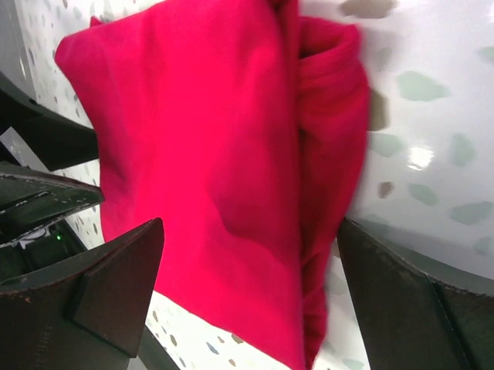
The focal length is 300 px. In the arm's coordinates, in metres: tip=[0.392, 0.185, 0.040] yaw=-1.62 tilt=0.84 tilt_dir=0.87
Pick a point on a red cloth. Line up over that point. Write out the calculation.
Red cloth: pixel (232, 139)
Where the gripper would land: (250, 226)
Gap right in the picture ≈ -0.005 m
Gap up in the picture ≈ 0.044 m
Picture right, in the arm's axes = (cos(yaw), sin(yaw)) = (cos(-1.62), sin(-1.62)) = (-0.049, -0.999)
Picture up, in the arm's axes = (-sin(yaw), cos(yaw)) = (0.999, -0.049)
Move = gap right * picture right + gap up * picture up = -0.005 * (-0.049, -0.999) + 0.044 * (0.999, -0.049) = (0.044, 0.003) m
Target = tip + move = (0.392, 0.185) + (0.044, 0.003) = (0.436, 0.188) m
Length of the move = sqrt(0.044^2 + 0.003^2) = 0.044 m
Lined up before the move (within 0.02 m)? 0.044 >= 0.02, so no
